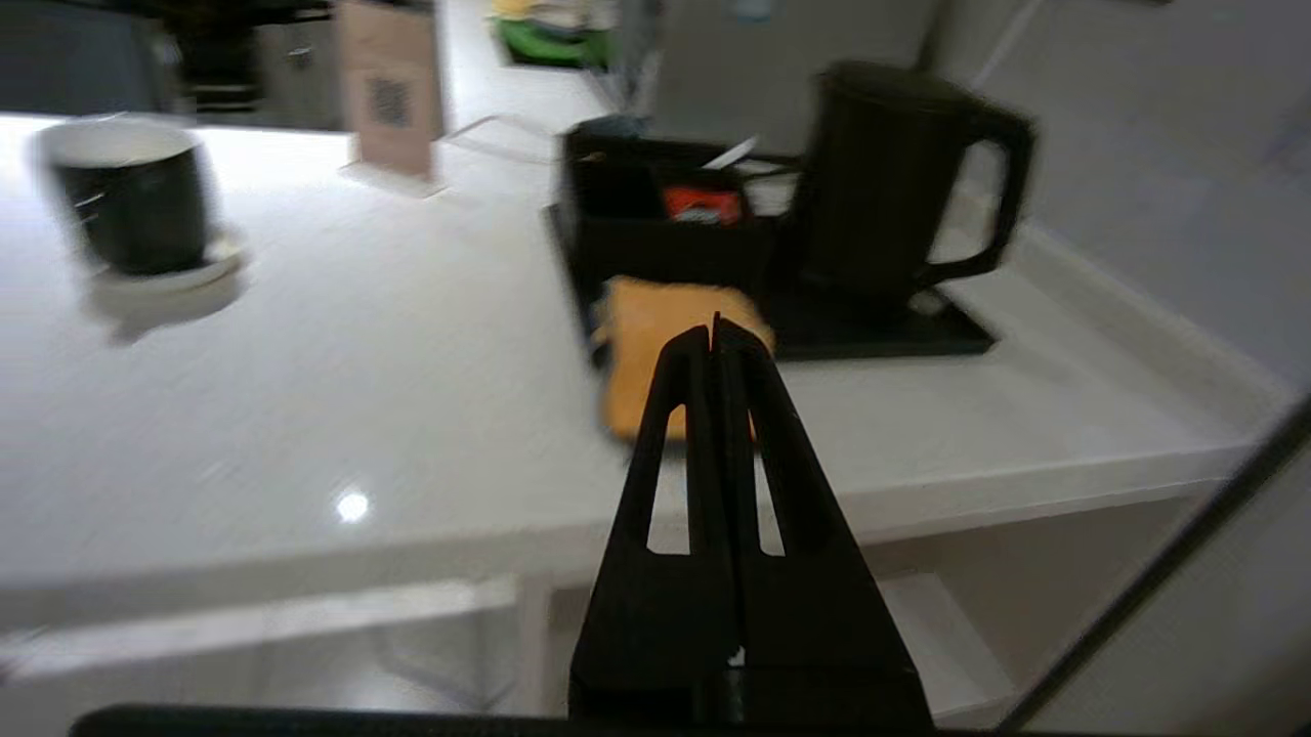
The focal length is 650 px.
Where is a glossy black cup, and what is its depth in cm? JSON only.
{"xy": [120, 160], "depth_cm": 42.6}
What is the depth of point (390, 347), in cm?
43.5
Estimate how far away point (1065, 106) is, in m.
0.648
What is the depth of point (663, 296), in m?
0.470
